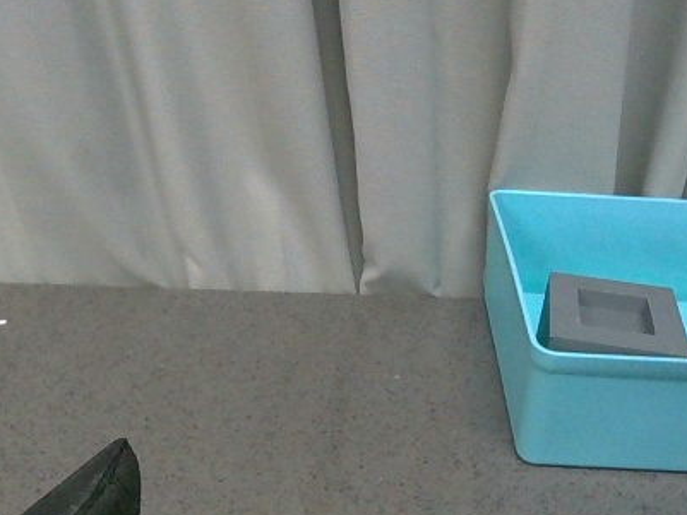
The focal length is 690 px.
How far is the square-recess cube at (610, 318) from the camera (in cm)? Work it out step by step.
Real size ~ 9.4 cm
Edges: (543, 309), (684, 328)
Apparent size = sqrt((684 - 543)**2 + (328 - 309)**2) = 142 px
Distance from the camera = focal length * real size / apparent size = 690 * 9.4 / 142 = 45.7 cm
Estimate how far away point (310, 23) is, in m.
0.51
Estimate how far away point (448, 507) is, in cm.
43.6
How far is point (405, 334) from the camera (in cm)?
59.6
